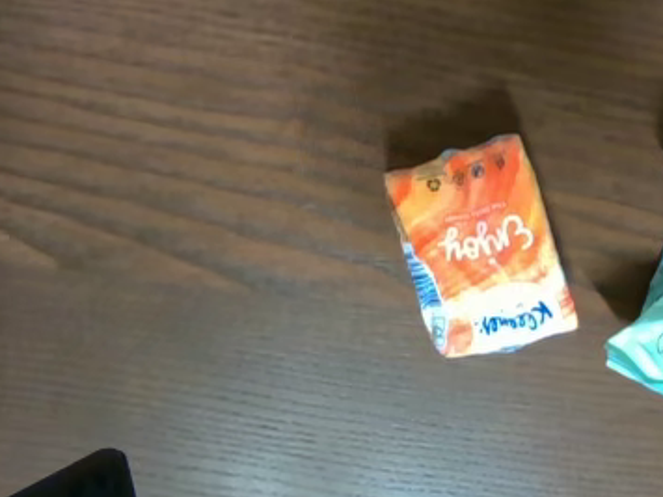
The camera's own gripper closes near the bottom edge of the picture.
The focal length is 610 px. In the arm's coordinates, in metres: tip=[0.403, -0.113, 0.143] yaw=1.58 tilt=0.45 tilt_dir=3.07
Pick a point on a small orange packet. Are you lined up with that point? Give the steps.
Small orange packet: at (479, 248)
Going straight down, the gripper lands at: (401, 353)
Offset right in the image ≈ 0.025 m
Offset up in the image ≈ 0.042 m
Image right, in the arm's axes = (cos(yaw), sin(yaw)) = (cos(1.58), sin(1.58)) = (-0.009, 1.000)
Image up, in the arm's axes = (-sin(yaw), cos(yaw)) = (-1.000, -0.009)
Move = offset right × image right + offset up × image up = 0.025 × (-0.009, 1.000) + 0.042 × (-1.000, -0.009) = (-0.042, 0.025) m
Target = tip + move = (0.403, -0.113) + (-0.042, 0.025) = (0.361, -0.088) m
Distance to move = √((-0.042)² + 0.025²) = 0.049 m
Lined up (within 0.02 m)? 0.049 ≥ 0.02, so no
